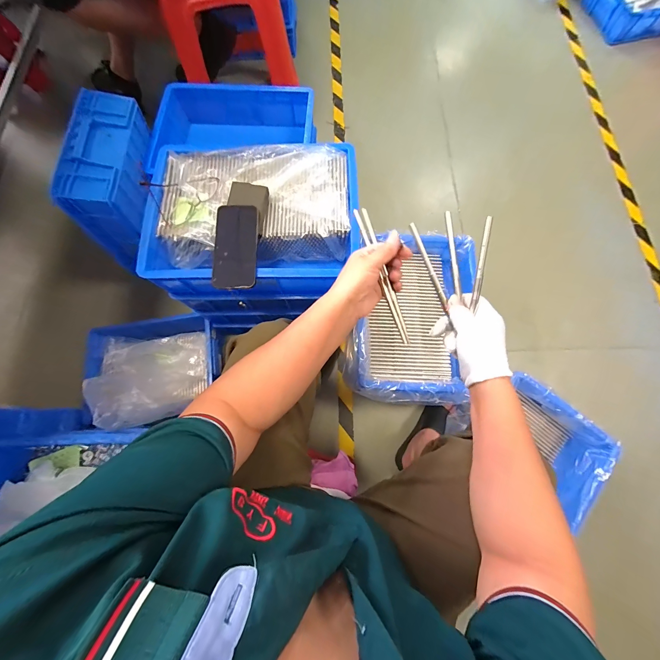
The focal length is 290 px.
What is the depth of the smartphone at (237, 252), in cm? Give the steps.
Edges: (238, 205), (233, 289)
Real size across the view ≈ 15.6 cm
Apparent size = √((238 - 233)² + (289 - 205)²) = 84 px
Depth = focal length × real size / apparent size = 290 × 15.6 / 84 = 53.9 cm
